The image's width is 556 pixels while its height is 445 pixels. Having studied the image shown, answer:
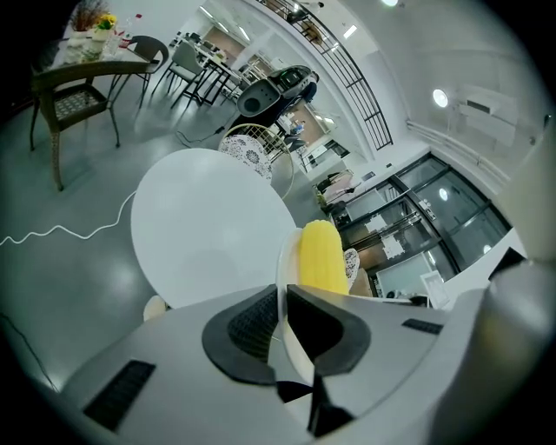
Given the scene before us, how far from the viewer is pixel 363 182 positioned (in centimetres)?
396.8

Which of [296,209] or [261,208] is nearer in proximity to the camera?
[261,208]

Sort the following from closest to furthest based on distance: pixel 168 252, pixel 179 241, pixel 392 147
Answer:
1. pixel 168 252
2. pixel 179 241
3. pixel 392 147

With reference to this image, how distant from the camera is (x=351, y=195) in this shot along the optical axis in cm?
414.5

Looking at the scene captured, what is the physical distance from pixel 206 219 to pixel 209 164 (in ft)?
0.562

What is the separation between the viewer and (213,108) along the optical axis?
1.827 metres

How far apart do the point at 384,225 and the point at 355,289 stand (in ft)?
6.751

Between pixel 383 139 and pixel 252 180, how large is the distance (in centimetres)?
601.3

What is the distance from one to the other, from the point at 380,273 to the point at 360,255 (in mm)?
735

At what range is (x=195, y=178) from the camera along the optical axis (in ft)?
0.875

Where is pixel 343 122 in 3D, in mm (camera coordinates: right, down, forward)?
(2303, -3567, 3793)

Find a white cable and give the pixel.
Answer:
(55, 228)

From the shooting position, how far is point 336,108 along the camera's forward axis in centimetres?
333.3

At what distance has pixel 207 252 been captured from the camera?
0.220m

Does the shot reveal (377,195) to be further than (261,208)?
Yes

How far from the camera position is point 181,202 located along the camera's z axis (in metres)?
0.217

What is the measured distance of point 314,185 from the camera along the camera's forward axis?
4784mm

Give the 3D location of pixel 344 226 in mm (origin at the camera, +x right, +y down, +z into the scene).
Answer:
(2104, 146, 4004)
